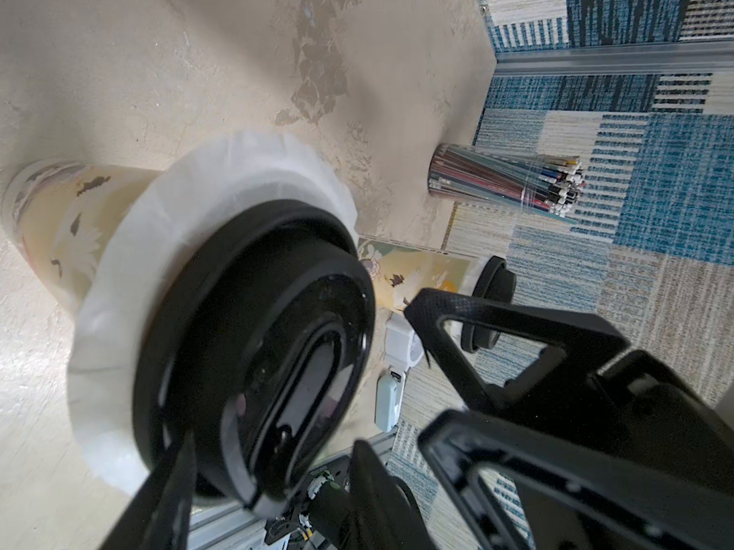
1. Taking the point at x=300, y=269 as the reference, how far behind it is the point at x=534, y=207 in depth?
52.5 centimetres
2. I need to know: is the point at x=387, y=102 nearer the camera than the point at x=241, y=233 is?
Nope
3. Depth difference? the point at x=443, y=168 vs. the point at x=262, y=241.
55.7 centimetres
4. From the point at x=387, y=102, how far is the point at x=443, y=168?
20.3 centimetres
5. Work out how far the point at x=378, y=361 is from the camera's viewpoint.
69.0 centimetres
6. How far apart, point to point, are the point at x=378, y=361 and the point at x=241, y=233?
61.3 centimetres
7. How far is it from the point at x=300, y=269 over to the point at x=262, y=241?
1.3 centimetres
